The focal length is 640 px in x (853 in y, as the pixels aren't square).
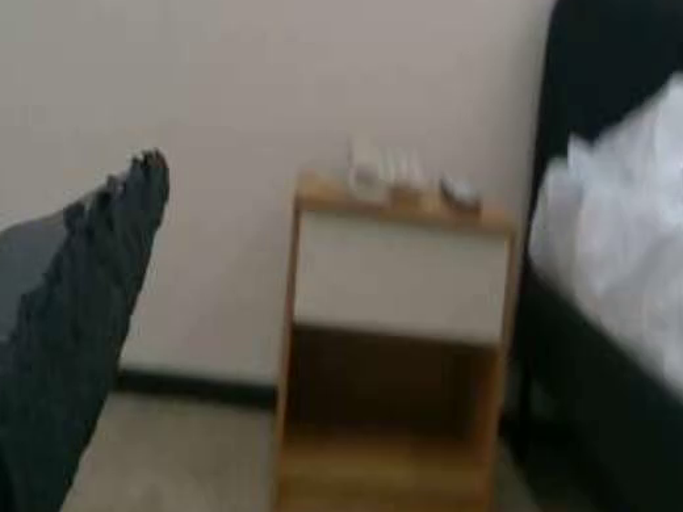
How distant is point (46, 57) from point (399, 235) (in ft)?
2.691

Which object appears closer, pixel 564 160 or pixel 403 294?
pixel 403 294

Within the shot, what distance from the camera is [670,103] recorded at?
111.8cm

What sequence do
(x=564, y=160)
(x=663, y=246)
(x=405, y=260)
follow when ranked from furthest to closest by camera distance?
(x=564, y=160), (x=405, y=260), (x=663, y=246)

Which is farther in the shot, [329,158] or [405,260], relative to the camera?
[329,158]

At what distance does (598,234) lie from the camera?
988 mm

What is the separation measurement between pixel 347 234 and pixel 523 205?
54.5 centimetres

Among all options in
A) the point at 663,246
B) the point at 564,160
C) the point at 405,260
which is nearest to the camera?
the point at 663,246

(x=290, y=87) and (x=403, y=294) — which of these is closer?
(x=403, y=294)

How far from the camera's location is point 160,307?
56.57 inches

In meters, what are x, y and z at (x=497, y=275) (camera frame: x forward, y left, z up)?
(1.077, -0.267, -0.023)

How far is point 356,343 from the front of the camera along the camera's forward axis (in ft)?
4.079

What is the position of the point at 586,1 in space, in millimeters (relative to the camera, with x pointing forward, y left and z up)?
(1279, -518, 402)

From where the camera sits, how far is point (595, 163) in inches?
48.20

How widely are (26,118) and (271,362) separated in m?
0.651

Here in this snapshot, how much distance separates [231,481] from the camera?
4.035ft

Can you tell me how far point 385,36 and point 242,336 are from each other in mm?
591

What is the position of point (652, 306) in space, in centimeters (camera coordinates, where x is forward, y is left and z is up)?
(82.2, -41.1, -5.0)

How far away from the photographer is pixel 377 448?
4.016ft

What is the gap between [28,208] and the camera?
4.581 ft

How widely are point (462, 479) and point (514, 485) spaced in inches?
7.98

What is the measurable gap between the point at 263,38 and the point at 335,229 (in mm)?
453

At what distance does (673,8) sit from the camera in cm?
128.0
